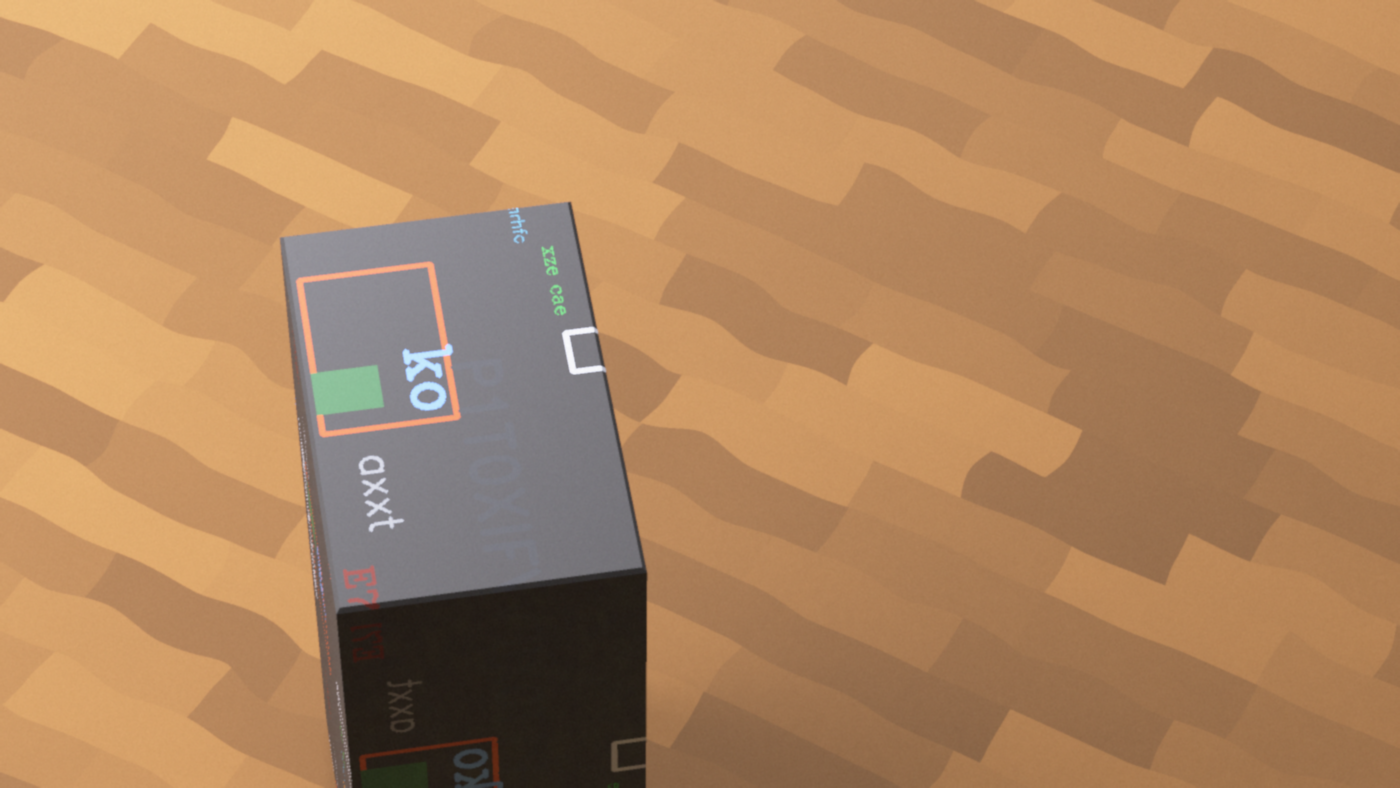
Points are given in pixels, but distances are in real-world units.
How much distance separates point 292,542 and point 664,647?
0.09 meters

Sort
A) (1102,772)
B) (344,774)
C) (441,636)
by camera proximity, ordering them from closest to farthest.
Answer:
1. (441,636)
2. (344,774)
3. (1102,772)

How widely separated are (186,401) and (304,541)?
0.05m

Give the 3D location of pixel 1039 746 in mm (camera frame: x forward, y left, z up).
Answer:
(980, -76, -79)

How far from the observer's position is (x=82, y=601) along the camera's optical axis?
3.283ft

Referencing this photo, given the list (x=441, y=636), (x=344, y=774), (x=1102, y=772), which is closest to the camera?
(x=441, y=636)

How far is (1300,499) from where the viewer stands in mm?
1023

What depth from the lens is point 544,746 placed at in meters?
0.84

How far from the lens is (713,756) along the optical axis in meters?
0.98

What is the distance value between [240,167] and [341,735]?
0.825ft

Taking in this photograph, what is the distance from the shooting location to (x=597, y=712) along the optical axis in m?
0.83

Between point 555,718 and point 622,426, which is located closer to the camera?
point 555,718

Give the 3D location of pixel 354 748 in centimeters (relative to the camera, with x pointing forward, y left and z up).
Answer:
(82.9, 6.5, -6.7)

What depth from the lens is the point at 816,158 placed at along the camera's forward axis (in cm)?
108.6

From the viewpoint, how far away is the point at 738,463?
1.03 metres

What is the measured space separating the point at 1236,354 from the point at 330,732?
0.799ft

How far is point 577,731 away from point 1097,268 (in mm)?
274

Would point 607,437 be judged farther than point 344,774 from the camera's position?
No

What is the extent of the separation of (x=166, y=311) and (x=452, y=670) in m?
0.26

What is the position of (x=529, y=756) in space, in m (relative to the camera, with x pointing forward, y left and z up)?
(0.842, 0.033, -0.070)

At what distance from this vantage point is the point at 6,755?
0.97 metres

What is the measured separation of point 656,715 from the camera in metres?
0.98
